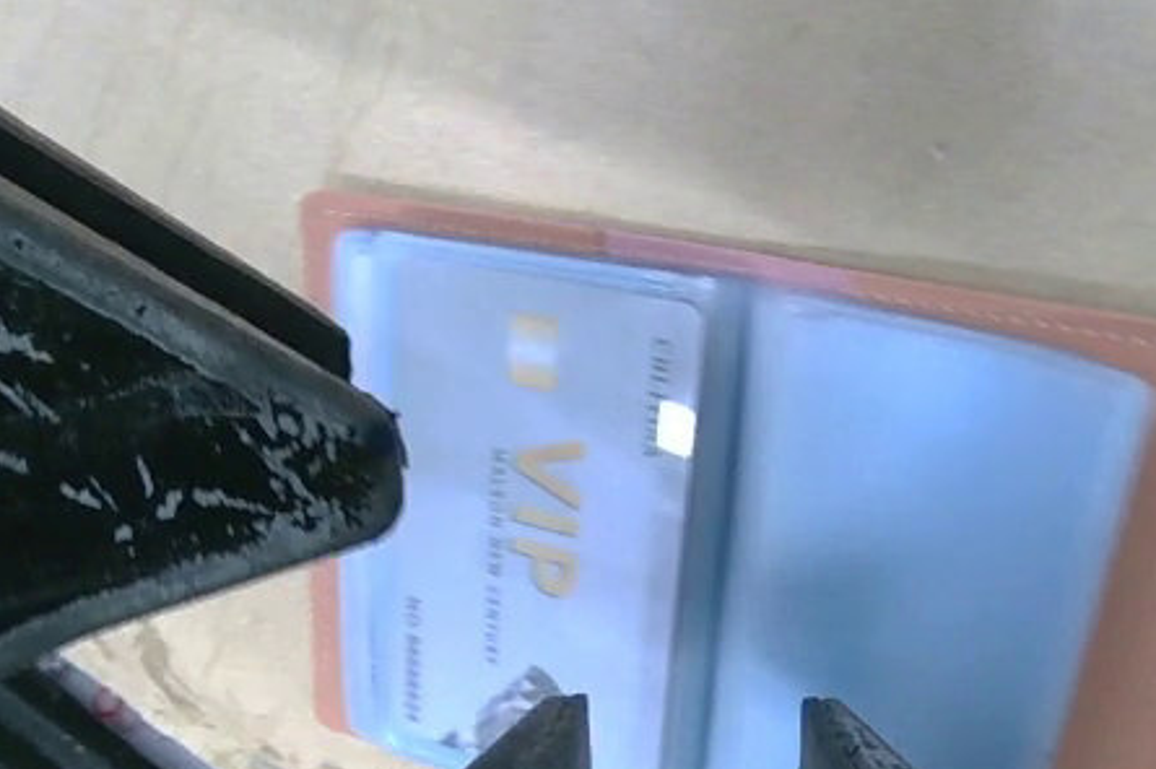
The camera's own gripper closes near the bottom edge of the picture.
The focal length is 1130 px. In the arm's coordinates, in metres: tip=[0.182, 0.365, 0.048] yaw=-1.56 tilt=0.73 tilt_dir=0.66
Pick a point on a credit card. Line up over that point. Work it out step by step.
Credit card: at (533, 354)
Spot straight below the gripper: (782, 662)
Gap right in the picture ≈ -0.040 m
Gap up in the picture ≈ 0.045 m
Picture right, in the arm's axes = (cos(yaw), sin(yaw)) = (cos(-1.56), sin(-1.56)) = (0.011, -1.000)
Picture up, in the arm's axes = (-sin(yaw), cos(yaw)) = (1.000, 0.011)
Move = gap right * picture right + gap up * picture up = -0.040 * (0.011, -1.000) + 0.045 * (1.000, 0.011) = (0.045, 0.040) m
Goal = tip + move = (0.182, 0.365) + (0.045, 0.040) = (0.227, 0.405) m
Distance to move = sqrt(0.045^2 + 0.040^2) = 0.060 m
Lined up before moving (within 0.02 m)? 0.060 >= 0.02, so no
